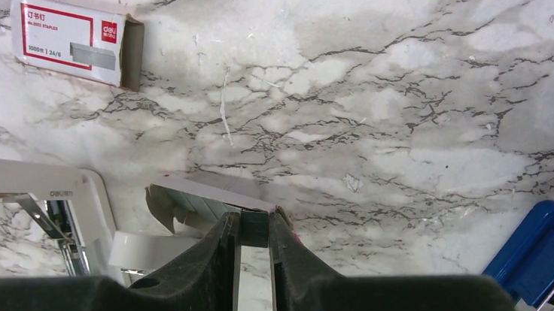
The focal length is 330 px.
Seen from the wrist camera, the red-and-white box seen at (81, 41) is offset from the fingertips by 0.09 meters to the left.
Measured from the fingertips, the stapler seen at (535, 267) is 0.14 meters away.
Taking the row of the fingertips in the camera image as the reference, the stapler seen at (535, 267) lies below it.
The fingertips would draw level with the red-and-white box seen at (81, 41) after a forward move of 0.09 meters.
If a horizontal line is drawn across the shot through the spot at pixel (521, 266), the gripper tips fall above it.
